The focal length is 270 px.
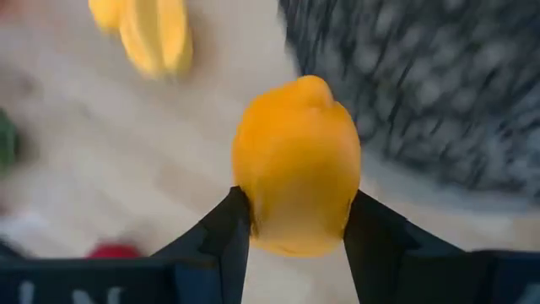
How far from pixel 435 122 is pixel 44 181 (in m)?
0.488

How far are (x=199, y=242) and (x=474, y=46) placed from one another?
0.299m

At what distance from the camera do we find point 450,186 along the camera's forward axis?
0.267 m

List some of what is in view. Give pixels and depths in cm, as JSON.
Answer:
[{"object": "yellow lemon", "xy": [295, 173], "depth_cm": 8.4}]

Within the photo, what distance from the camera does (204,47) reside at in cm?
31.0

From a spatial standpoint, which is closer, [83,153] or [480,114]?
[480,114]

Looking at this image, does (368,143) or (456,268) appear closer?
(456,268)

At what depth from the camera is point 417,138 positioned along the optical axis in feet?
0.882

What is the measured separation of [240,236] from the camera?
7.4 centimetres

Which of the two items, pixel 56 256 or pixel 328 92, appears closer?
pixel 328 92

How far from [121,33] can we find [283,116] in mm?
266

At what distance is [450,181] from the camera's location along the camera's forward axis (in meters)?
0.266

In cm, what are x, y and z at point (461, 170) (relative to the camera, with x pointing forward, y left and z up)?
(26.2, -18.7, -1.7)

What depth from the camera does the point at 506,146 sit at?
0.244m

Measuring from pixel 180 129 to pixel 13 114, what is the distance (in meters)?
0.251

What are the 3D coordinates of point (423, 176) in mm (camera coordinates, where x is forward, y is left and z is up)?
(272, -155, -25)

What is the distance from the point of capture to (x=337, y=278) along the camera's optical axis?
0.298m

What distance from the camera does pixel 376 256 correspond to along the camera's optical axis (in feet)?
0.236
